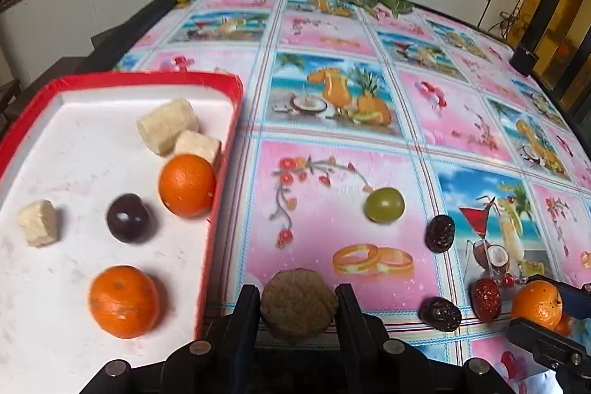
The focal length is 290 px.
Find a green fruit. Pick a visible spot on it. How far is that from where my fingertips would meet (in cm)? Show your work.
Where the fingertips would meet: at (295, 293), depth: about 13.1 cm
Green fruit: at (384, 204), depth: about 17.8 cm
Ahead = object depth - fingertip depth = 17.8 - 13.1 = 4.7 cm
Right of the fingertips: about 5.7 cm
Down from the fingertips: about -4.4 cm
Straight-line distance = sqrt(ahead^2 + right^2 + down^2) = sqrt(4.7^2 + 5.7^2 + (-4.4)^2) = 8.6 cm
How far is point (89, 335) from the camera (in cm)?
12.2
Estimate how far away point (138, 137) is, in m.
0.20
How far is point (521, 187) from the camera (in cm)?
23.5
